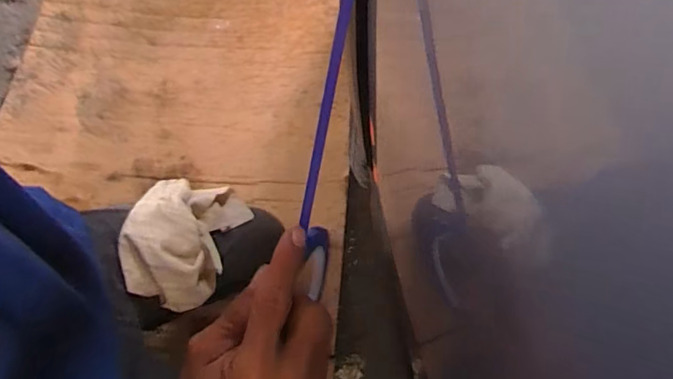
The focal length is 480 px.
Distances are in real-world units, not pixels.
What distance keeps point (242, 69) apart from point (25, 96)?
1.414 feet

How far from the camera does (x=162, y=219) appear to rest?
1.991 feet

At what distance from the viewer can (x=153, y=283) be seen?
608mm

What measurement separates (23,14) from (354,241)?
0.900 metres

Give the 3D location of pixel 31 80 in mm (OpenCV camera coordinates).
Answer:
(-625, -222, 985)

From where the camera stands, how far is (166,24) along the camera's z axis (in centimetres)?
107.8

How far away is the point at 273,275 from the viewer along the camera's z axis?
0.870ft

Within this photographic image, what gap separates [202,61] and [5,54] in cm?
42.0

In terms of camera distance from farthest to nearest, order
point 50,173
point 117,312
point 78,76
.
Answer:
1. point 78,76
2. point 50,173
3. point 117,312

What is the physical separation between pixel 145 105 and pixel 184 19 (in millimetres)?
251

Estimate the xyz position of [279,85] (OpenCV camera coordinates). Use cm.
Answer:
(-11.7, -21.5, 99.2)

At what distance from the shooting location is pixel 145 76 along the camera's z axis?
1.010 metres

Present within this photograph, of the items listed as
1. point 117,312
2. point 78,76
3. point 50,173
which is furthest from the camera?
point 78,76

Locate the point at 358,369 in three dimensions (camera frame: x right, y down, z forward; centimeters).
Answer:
(3.3, 27.7, 74.2)

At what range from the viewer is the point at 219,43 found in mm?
1057

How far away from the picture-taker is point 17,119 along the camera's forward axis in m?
0.945

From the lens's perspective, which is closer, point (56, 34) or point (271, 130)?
point (271, 130)

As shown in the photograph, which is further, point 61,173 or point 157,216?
point 61,173

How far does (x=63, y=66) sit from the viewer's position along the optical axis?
1010mm

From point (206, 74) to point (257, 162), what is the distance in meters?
0.248

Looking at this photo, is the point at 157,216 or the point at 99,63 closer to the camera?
the point at 157,216

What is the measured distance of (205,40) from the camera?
106.3cm

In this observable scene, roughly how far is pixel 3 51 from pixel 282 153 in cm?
65.8
